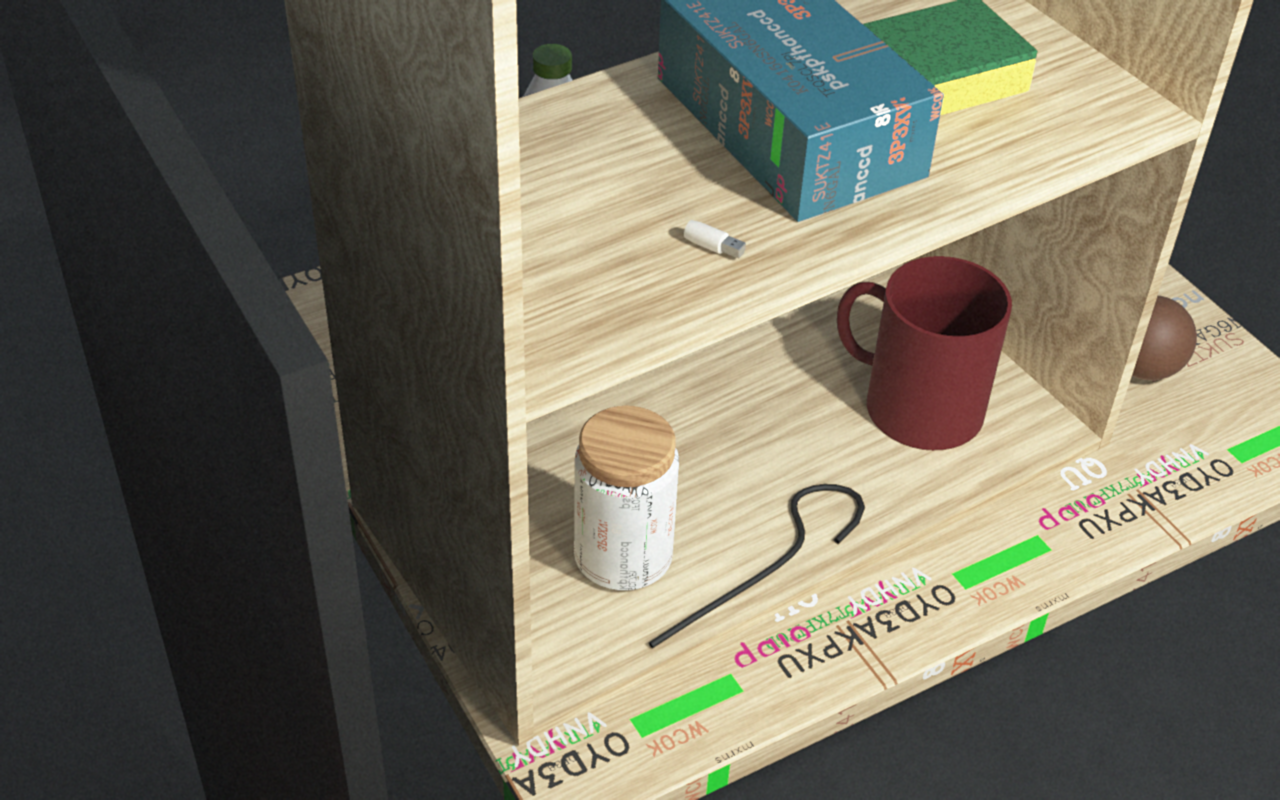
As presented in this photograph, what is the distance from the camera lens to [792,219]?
1.000 m

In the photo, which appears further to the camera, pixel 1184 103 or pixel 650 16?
pixel 650 16

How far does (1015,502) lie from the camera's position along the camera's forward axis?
125.3cm

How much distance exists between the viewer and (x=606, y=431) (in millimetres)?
1108

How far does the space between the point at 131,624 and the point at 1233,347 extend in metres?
1.295

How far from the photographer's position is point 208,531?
3.391 ft

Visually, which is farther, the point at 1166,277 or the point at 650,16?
the point at 650,16

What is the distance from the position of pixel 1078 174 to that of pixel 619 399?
40.7 centimetres

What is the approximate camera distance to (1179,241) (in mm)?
2593

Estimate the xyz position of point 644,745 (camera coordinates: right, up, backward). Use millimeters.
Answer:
(3, -221, -1095)

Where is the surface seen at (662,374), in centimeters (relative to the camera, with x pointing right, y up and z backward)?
(1.7, 2.0, -132.0)

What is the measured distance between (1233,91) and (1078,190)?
6.081 ft

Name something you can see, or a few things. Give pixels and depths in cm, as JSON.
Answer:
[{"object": "box", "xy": [801, 97], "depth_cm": 98.1}]

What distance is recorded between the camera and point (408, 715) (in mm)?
1944

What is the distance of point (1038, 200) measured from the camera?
103.1 cm

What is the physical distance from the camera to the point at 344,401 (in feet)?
3.752

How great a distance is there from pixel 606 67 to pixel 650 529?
1870 mm
